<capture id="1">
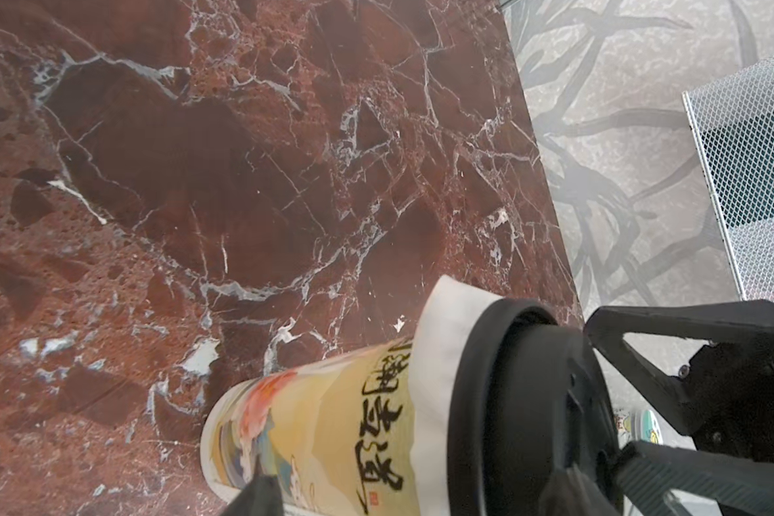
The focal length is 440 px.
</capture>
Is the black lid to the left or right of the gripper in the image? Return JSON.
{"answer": "right"}
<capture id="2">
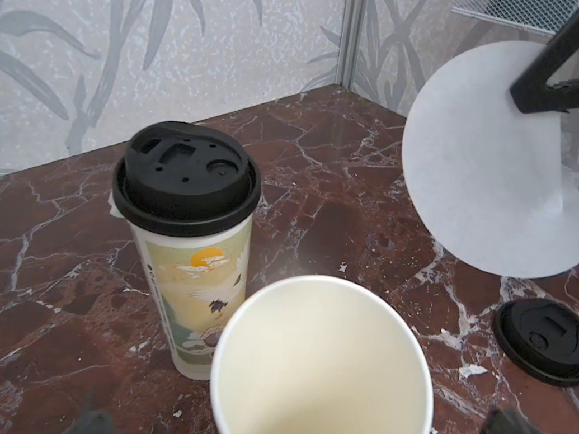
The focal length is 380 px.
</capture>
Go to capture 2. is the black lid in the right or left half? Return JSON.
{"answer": "left"}
